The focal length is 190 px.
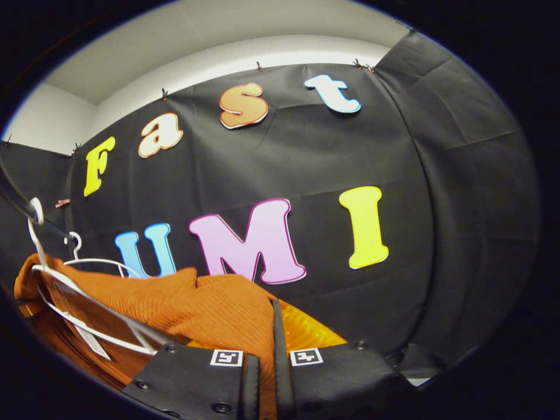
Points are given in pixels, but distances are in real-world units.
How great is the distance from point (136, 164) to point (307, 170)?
28.02 inches

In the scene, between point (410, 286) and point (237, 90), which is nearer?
point (410, 286)

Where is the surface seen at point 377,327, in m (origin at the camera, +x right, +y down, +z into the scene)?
(0.421, 0.539, 0.540)

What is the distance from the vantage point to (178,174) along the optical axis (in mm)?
603

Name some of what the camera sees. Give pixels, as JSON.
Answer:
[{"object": "garment", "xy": [216, 309]}]

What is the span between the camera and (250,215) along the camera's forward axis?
58.1 cm

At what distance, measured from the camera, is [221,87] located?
0.645 m

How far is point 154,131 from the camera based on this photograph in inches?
24.51

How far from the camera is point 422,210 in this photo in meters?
0.567

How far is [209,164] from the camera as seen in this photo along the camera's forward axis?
60.5cm

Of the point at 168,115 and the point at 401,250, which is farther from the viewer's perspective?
the point at 168,115

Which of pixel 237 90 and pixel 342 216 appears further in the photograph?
pixel 237 90

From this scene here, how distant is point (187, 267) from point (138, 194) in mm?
394

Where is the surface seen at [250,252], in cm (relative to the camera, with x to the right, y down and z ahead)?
(-9.2, 15.4, 56.9)

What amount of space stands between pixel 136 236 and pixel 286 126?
75.3 centimetres

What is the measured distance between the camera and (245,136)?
2.013 ft

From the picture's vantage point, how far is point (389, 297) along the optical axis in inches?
21.45

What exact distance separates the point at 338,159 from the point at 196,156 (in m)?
0.502
